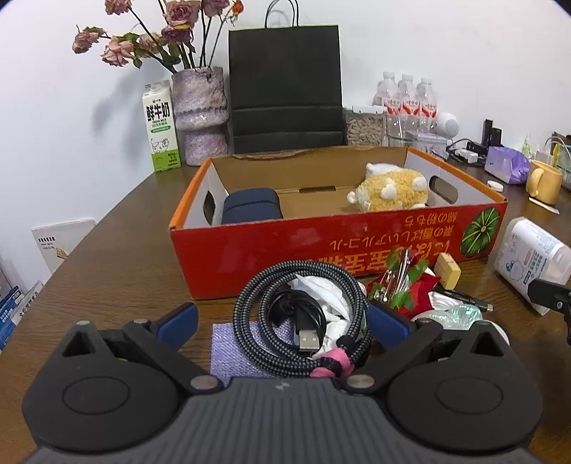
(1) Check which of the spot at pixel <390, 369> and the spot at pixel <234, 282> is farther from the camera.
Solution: spot at pixel <234, 282>
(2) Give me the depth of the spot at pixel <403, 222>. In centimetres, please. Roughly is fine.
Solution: 20
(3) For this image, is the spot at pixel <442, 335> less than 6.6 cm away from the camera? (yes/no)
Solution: no
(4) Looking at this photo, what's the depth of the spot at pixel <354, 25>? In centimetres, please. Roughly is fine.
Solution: 53
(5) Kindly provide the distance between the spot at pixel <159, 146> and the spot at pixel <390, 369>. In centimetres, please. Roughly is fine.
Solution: 69
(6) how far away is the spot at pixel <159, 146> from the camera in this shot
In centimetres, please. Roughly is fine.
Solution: 60
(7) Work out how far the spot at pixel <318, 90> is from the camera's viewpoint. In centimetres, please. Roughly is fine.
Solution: 54
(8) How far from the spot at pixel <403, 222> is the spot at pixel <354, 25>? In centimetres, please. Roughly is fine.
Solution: 66
